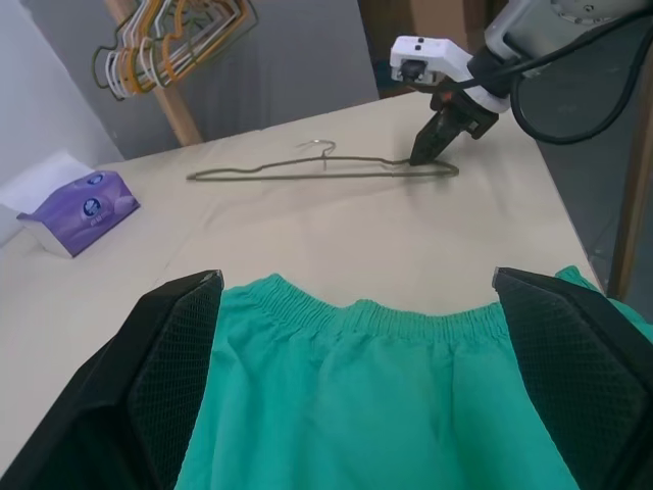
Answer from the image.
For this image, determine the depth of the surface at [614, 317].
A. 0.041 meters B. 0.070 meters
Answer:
B
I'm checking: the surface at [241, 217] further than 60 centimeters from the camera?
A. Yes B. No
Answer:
B
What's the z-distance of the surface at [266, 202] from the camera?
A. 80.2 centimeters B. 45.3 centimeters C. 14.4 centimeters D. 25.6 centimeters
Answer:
B
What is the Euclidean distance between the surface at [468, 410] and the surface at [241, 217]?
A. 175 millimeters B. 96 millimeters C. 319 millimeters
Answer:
C
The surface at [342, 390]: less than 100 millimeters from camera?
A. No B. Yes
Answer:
A
